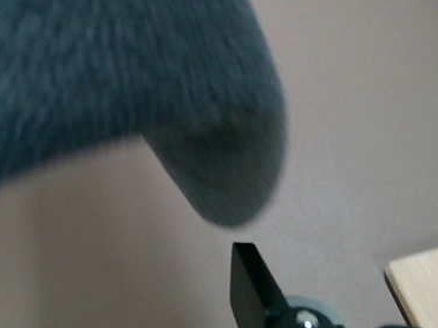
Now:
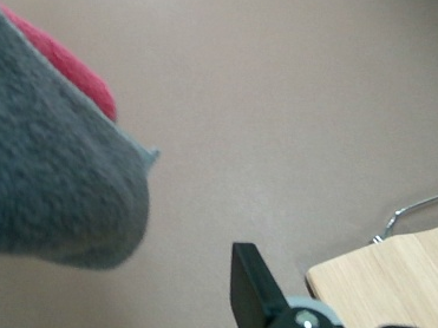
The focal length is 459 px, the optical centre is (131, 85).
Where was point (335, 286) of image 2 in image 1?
[418, 282]
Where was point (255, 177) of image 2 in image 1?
[332, 173]
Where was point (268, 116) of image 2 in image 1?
[345, 115]
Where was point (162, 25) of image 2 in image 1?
hidden
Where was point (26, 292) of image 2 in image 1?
[104, 267]
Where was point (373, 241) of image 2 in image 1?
out of view
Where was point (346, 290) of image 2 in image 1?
[429, 287]
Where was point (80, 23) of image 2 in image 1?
hidden
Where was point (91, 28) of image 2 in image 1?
hidden
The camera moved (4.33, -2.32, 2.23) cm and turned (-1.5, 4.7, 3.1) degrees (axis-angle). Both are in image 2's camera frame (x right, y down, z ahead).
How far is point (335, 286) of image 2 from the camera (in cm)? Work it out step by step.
In image 1: (418, 282)
Lens distortion: small
Corrected for the turn = (418, 282) rotated by (1.5, -4.7, -3.1) degrees = (375, 245)
Shift in y = 245 − 286 = -41 px
Pixels from centre = 245 − 85 = 160 px
Depth = (focal length × move down − pixels from centre × move ahead) / shift = (459 × (-2.32) − 160 × 2.23) / (-41) = (-1064.88 − 356.8) / (-41) = -1421.68 / (-41) = 34.7 cm
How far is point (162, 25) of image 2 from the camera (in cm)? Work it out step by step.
In image 1: hidden, so can't triangulate
Depth ≈ 54.7 cm
